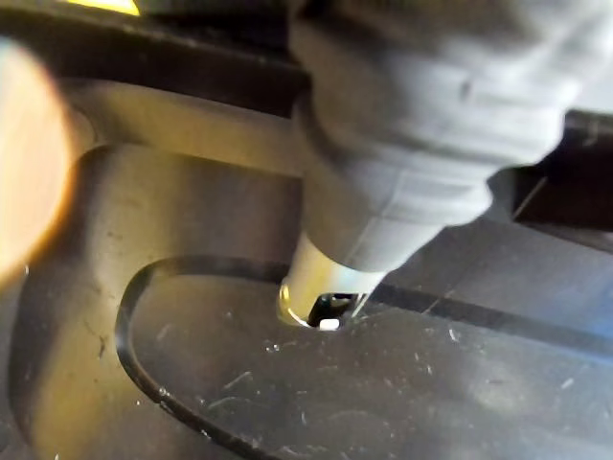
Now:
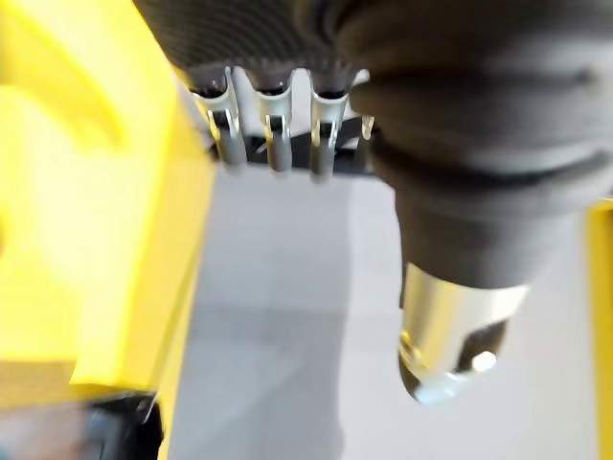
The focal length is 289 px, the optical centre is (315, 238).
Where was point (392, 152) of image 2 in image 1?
on the gripper
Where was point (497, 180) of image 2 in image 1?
on the gripper
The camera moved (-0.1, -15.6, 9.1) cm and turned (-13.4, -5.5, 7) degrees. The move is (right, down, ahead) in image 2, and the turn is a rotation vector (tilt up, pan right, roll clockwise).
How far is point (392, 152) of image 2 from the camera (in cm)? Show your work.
In image 1: it moves with the camera, so can't triangulate
Depth ≈ 7.3 cm
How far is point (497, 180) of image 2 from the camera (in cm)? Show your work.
In image 1: it moves with the camera, so can't triangulate
Depth ≈ 6.2 cm
